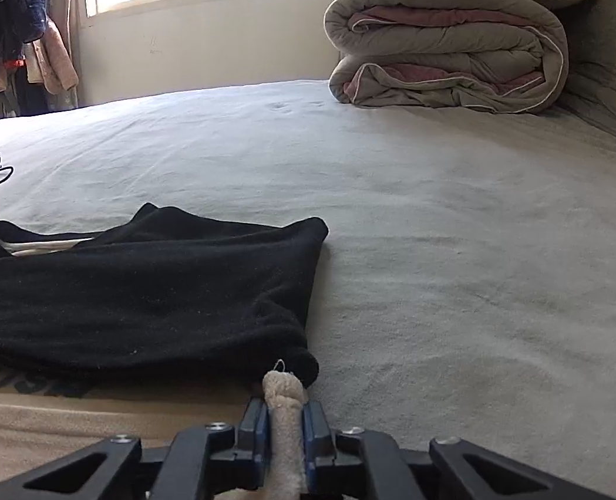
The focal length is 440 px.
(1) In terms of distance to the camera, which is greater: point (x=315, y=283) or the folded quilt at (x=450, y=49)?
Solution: the folded quilt at (x=450, y=49)
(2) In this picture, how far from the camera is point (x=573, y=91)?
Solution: 749 mm
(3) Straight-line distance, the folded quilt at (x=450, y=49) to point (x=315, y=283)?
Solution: 703 mm
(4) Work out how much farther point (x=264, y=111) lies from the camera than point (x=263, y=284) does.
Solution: 576 mm
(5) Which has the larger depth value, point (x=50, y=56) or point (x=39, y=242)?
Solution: point (x=50, y=56)
